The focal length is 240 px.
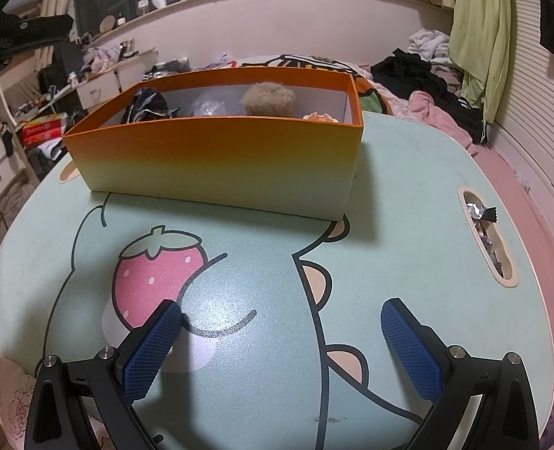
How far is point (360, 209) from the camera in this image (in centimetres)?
16.3

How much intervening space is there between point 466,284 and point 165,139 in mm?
213

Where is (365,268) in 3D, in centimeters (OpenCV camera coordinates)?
(5.2, 2.5, 13.1)

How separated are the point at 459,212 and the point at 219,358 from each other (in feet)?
0.68

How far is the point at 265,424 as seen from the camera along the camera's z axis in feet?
0.26

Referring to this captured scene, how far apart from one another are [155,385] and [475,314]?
0.617ft

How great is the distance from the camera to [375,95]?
282mm

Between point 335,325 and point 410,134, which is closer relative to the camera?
point 335,325

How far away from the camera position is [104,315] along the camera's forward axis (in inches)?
4.29

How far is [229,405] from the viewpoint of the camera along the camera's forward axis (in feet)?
0.28

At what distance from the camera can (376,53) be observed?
3.324ft

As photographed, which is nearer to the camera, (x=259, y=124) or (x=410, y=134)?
(x=259, y=124)

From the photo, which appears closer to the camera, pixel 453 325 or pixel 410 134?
pixel 453 325

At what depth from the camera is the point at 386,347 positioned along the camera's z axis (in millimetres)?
99

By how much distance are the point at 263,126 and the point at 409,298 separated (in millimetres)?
121

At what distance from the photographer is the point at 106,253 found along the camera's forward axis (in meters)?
0.14

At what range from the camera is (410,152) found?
0.22 meters

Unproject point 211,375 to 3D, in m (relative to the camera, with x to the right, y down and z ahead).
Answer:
(-0.032, 0.072, 0.095)

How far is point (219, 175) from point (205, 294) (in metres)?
0.07

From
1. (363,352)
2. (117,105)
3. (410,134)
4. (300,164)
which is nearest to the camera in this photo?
(363,352)

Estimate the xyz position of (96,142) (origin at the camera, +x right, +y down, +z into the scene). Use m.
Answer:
(-0.139, -0.065, 0.136)

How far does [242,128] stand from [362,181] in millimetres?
114

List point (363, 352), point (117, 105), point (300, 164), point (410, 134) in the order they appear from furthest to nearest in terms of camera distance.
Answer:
point (410, 134)
point (117, 105)
point (300, 164)
point (363, 352)
